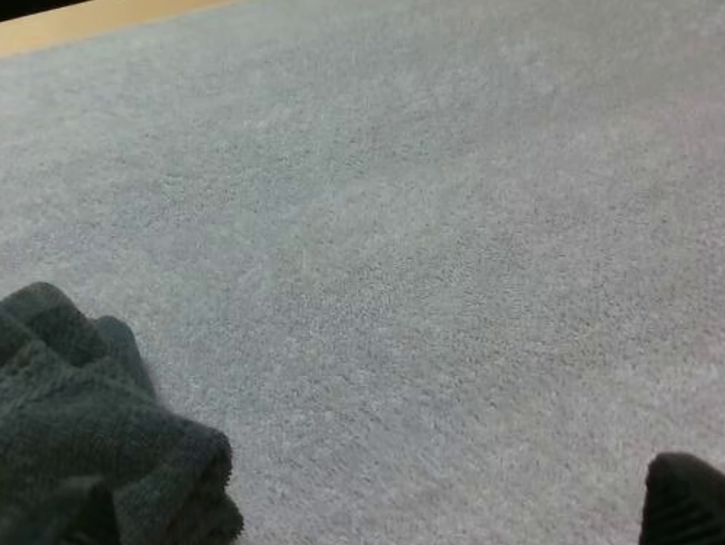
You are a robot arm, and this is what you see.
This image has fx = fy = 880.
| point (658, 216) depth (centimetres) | 47 |
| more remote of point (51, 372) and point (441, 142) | point (441, 142) |
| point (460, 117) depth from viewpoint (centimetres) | 55 |
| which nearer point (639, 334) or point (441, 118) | point (639, 334) |
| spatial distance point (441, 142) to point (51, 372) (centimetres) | 27 |
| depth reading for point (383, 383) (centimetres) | 40 |
